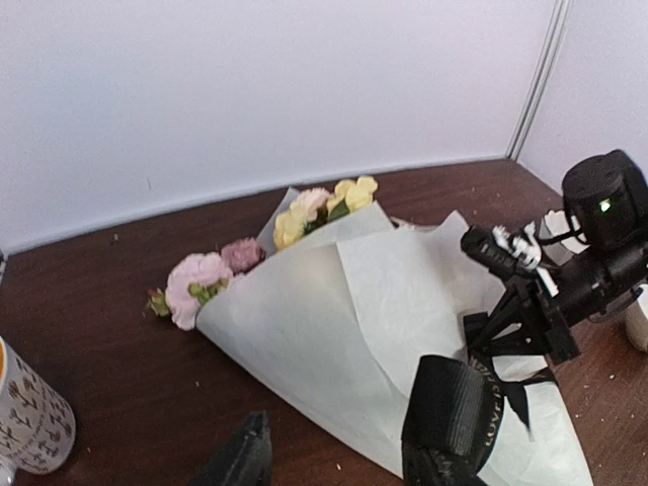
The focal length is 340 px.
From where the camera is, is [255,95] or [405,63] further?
[405,63]

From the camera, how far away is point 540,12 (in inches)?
21.92

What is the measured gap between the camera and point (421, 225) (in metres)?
0.52

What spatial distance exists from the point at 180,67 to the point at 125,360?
14.55 inches

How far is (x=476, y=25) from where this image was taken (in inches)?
20.75

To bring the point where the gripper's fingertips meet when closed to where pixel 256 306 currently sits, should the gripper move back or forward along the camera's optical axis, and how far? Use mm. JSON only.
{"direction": "forward", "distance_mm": 204}

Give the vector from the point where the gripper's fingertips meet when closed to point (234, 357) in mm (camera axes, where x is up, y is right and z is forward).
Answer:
(-42, -90, 198)

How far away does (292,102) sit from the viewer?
49.3 centimetres

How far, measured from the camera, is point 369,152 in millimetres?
626

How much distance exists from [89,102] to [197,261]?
0.945 ft

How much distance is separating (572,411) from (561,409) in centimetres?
6.8

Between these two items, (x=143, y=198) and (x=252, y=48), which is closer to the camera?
(x=252, y=48)

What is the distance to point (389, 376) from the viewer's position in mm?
268

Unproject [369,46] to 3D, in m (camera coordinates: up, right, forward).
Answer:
(0.335, 0.059, 0.479)

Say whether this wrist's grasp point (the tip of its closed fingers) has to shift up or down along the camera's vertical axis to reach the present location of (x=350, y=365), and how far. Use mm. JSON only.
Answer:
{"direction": "down", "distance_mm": 39}

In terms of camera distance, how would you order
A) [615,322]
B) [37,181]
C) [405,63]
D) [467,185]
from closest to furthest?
1. [37,181]
2. [615,322]
3. [405,63]
4. [467,185]

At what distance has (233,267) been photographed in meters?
0.37

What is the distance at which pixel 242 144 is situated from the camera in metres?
0.50

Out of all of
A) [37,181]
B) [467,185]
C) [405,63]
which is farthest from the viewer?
[467,185]

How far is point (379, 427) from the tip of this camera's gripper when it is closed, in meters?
0.19

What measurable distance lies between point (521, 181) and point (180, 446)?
32.09 inches

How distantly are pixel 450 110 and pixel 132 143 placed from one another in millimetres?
601

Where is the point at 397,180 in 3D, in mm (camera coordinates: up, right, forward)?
(135, 121, 617)

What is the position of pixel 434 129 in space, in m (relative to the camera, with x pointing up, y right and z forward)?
(0.262, 0.216, 0.663)

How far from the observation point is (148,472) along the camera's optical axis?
0.22m

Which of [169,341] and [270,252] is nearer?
[169,341]

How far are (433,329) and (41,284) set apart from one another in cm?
48.9
